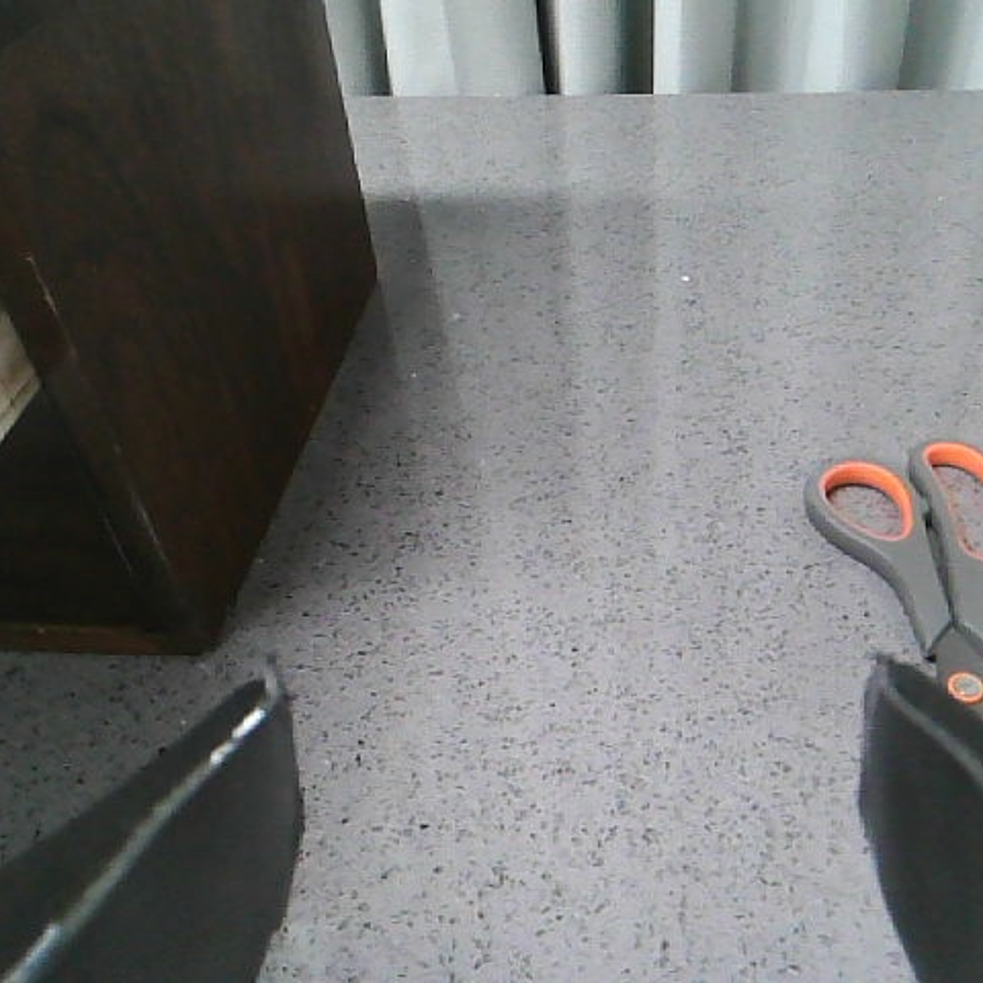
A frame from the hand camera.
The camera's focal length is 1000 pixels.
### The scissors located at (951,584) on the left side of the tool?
No

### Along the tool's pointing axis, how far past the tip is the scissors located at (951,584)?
8.0 in

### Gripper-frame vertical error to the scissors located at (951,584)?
3.3 in down

